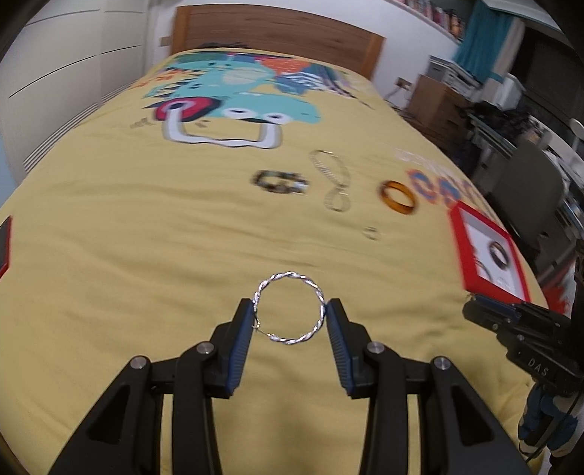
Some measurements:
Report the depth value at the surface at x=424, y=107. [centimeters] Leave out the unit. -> 145.5
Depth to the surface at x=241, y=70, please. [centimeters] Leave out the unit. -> 91.8
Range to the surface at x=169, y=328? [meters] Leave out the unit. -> 0.177
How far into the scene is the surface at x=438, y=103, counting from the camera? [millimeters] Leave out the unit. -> 1287
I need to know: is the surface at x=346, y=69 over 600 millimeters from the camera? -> Yes.
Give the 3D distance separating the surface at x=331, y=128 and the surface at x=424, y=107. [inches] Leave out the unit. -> 62.2
